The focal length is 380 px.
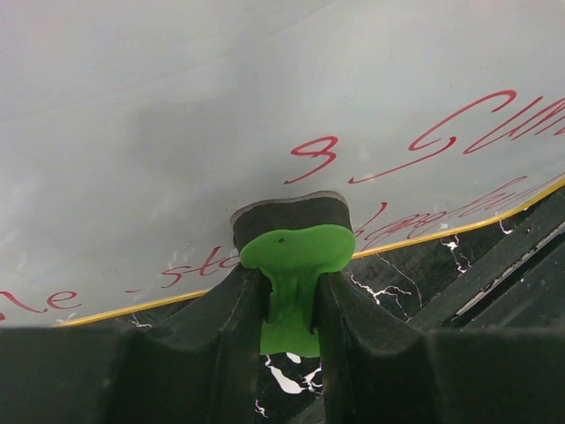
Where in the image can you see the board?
(147, 132)

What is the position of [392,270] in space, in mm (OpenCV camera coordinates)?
(68, 36, 232)

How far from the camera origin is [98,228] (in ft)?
0.38

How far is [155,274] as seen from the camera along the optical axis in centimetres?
16.2

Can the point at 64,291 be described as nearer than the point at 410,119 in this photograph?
No

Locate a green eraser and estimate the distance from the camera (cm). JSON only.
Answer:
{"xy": [293, 252], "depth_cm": 11.9}

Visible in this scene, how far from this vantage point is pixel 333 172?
0.12m

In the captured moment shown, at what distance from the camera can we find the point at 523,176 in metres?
0.17

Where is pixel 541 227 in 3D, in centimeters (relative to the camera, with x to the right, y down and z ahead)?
(17.3, 1.0, 24.7)

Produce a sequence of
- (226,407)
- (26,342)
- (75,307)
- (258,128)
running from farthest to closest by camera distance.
(75,307) → (258,128) → (226,407) → (26,342)

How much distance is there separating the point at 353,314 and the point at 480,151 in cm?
8.2

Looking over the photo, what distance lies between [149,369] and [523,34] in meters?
0.10

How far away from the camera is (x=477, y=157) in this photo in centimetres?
13.4

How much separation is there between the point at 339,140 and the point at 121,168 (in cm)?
5.6

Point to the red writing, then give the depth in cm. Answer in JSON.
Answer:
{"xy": [509, 93], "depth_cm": 10.1}

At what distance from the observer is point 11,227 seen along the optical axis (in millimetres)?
105

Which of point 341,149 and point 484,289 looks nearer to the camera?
point 341,149

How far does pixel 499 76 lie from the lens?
0.09 meters

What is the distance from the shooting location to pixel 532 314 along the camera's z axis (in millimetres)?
255

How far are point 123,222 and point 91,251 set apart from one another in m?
0.02
